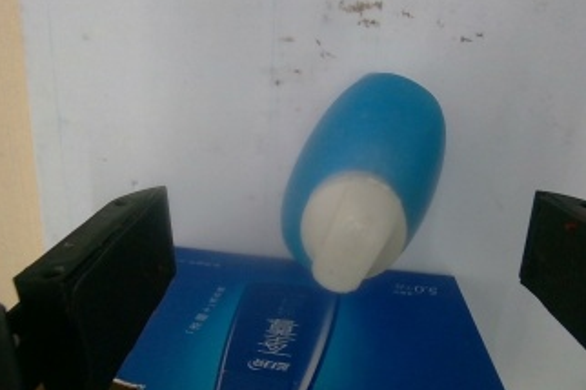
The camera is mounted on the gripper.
Looking at the white cap, how wide is it in centimetres? Round it.
About 3 centimeters.
What is the distance between the camera and the white cap in centimetres? Round it.
About 11 centimeters.
